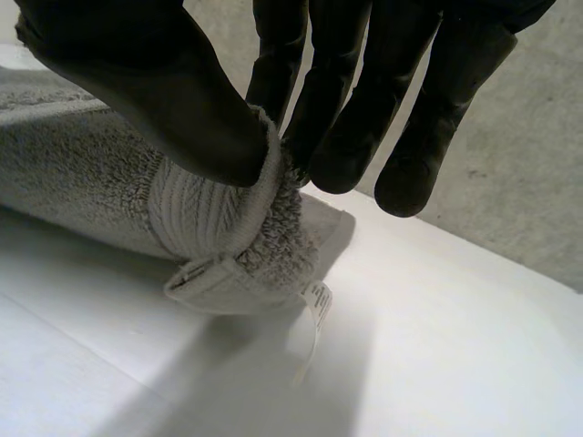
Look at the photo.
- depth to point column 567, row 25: 500 mm
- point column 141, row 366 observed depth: 245 mm
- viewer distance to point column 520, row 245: 591 mm
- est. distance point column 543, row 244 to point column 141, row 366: 618 mm
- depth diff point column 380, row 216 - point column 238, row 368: 304 mm
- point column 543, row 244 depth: 579 mm
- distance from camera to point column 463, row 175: 593 mm
